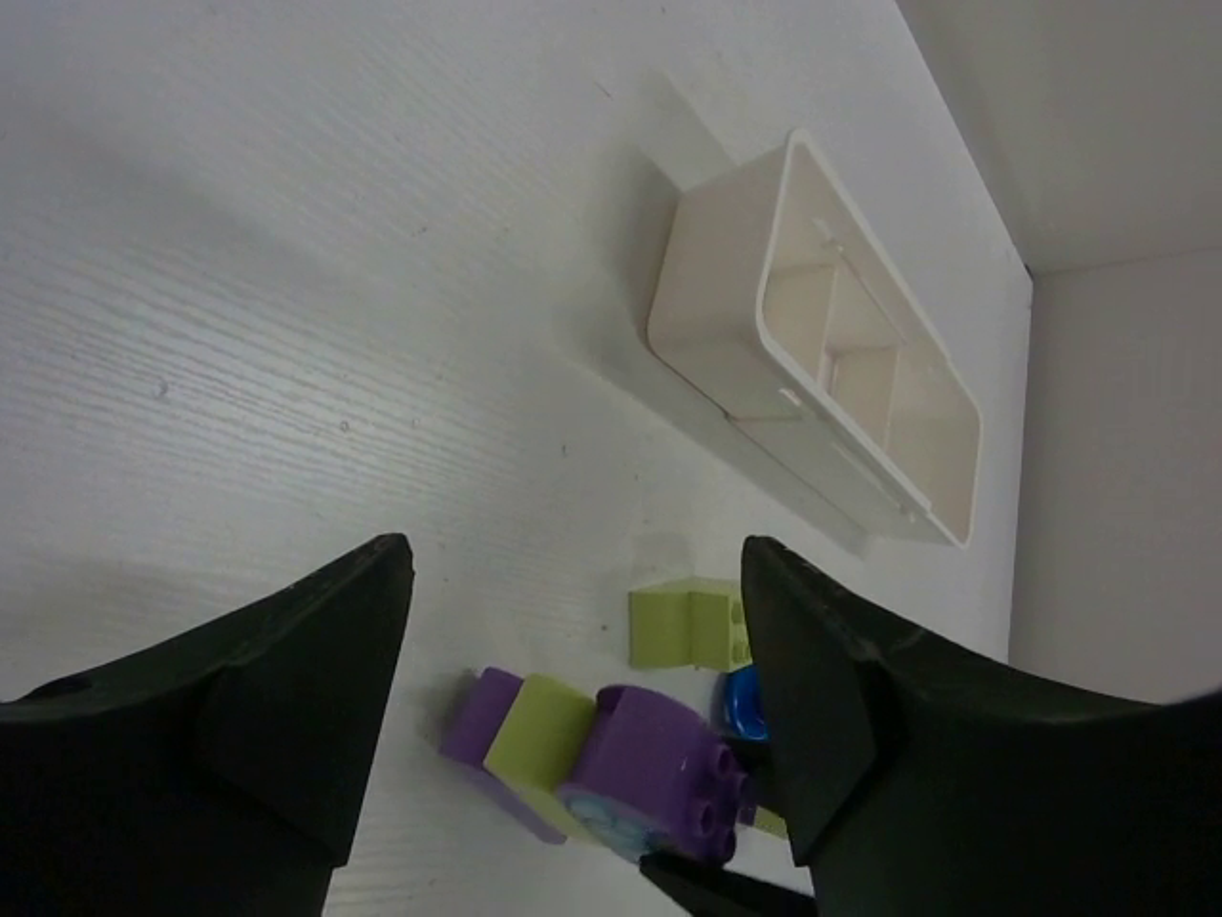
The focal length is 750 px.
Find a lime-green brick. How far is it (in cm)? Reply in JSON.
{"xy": [545, 730], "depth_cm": 21.4}
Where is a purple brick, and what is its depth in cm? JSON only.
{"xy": [655, 782], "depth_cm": 19.5}
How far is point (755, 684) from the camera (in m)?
0.36
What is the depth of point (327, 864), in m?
0.11
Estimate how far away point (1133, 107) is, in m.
0.64
